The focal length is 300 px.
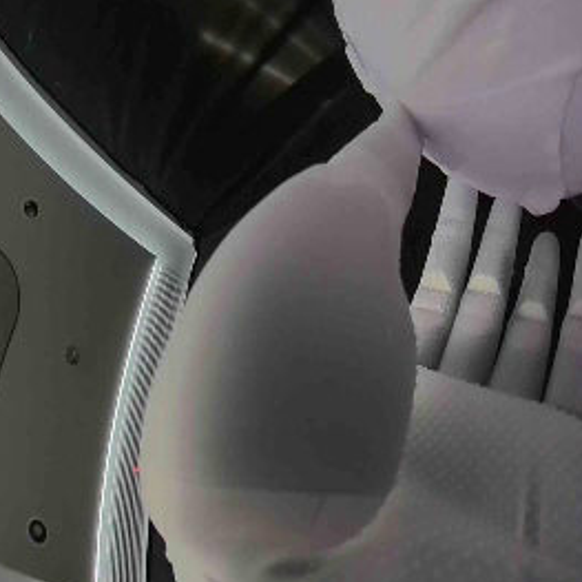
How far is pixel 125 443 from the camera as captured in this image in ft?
3.97

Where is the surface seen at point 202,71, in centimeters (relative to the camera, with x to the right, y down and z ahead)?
(-40.3, -69.9, 110.2)

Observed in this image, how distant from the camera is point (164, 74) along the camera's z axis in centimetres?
111.3

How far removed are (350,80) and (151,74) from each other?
2.837 ft

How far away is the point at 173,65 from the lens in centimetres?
108.4

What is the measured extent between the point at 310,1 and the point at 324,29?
0.348 ft

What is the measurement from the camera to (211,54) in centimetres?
104.9

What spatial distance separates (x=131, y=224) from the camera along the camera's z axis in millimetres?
1507

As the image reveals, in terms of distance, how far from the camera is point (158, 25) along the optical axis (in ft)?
3.15

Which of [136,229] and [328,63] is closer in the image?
[328,63]

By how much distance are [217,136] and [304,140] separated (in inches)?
16.58

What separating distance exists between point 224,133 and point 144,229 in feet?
2.08

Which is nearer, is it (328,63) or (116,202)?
(328,63)

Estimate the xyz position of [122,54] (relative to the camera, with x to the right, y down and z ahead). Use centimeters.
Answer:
(-77.4, -75.2, 104.8)

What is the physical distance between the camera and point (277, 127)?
1270 millimetres

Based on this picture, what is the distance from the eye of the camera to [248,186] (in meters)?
1.43

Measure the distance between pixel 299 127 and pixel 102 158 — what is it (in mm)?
1061

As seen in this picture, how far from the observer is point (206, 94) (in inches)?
46.20

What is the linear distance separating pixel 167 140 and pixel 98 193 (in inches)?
16.72

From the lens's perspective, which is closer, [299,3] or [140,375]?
[299,3]

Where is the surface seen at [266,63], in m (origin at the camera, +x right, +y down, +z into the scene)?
(-0.130, -0.719, 1.069)
